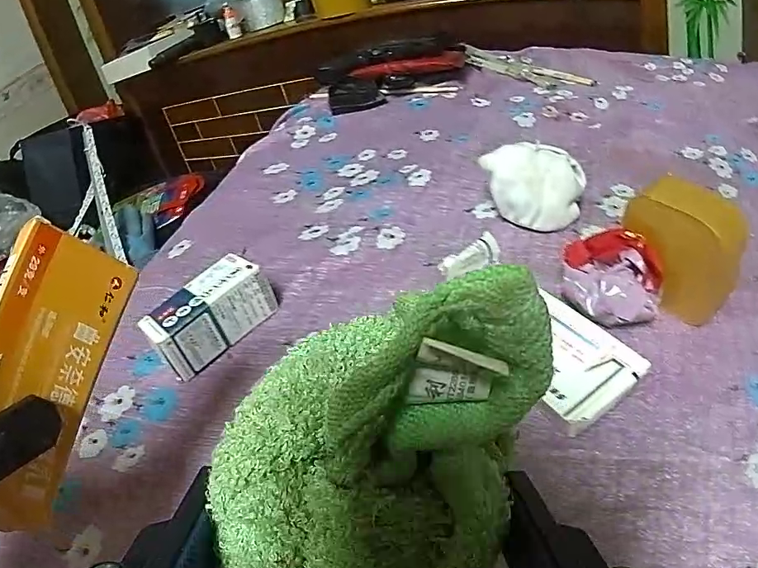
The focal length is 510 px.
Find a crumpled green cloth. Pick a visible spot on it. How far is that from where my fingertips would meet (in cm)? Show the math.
Where the fingertips would meet: pixel (364, 484), depth ≈ 12.9 cm
Crumpled green cloth: pixel (370, 485), depth ≈ 9.3 cm
Ahead = object depth − fingertip depth = 9.3 − 12.9 = -3.6 cm
Right of the fingertips ≈ 0.1 cm
Down from the fingertips ≈ -1.0 cm
Straight-line distance = √(ahead² + right² + down²) = √((-3.6)² + 0.1² + (-1.0)²) = 3.7 cm
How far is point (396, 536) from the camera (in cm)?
9.0
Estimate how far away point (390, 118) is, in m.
0.519
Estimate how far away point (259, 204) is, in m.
0.431
